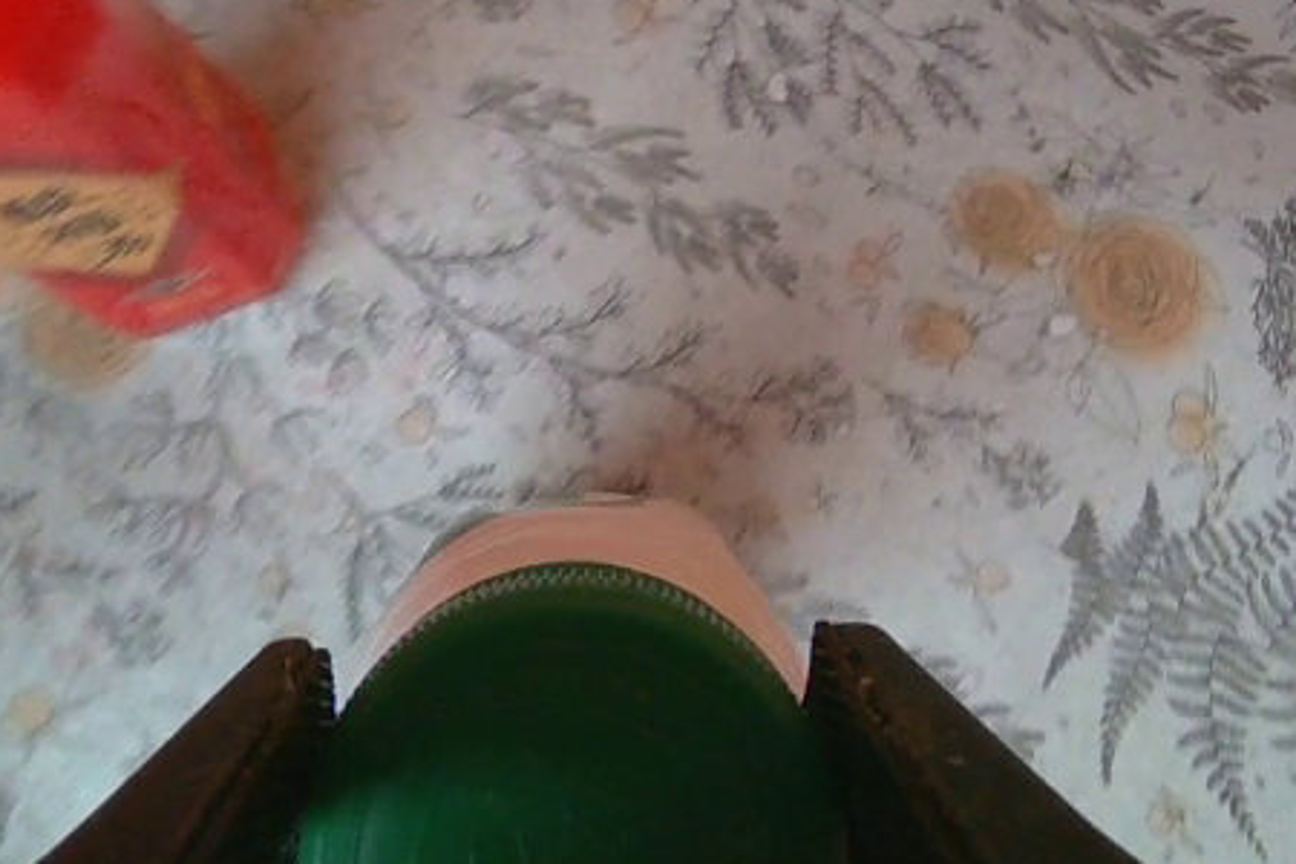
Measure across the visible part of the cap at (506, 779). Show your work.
Actual size ≈ 3.6 cm
Edges: (324, 779), (830, 779)
Size in pixels = 830 − 324 = 506 px
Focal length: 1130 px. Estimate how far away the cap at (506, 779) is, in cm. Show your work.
Distance = focal length × actual size / size in pixels = 1130 × 3.6 / 506 = 8.0 cm
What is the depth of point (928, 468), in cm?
30.2
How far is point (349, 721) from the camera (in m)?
0.082
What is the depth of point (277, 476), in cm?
30.2
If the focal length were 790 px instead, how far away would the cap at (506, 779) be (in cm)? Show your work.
Distance = focal length × actual size / size in pixels = 790 × 3.6 / 506 = 5.6 cm
